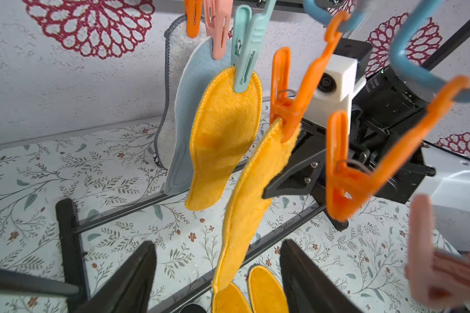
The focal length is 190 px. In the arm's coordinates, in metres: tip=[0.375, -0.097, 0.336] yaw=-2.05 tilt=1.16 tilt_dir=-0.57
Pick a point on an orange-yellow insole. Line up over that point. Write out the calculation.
Orange-yellow insole: pixel (227, 117)
Spot straight below the gripper: (183, 291)
Error right in the picture ≈ 0.011 m
Error up in the picture ≈ 0.124 m
Picture right, in the arm's axes = (cos(yaw), sin(yaw)) = (cos(-2.05), sin(-2.05)) = (-0.461, -0.887)
Picture up, in the arm's axes = (-sin(yaw), cos(yaw)) = (0.887, -0.461)
Move = error right · picture right + error up · picture up = 0.011 · (-0.461, -0.887) + 0.124 · (0.887, -0.461) = (0.105, -0.067) m
Target = tip + move = (0.375, -0.097) + (0.105, -0.067) = (0.480, -0.164) m
Distance to move = √(0.105² + (-0.067)²) = 0.125 m
Lined up before moving (within 0.02 m)? 0.125 ≥ 0.02, so no
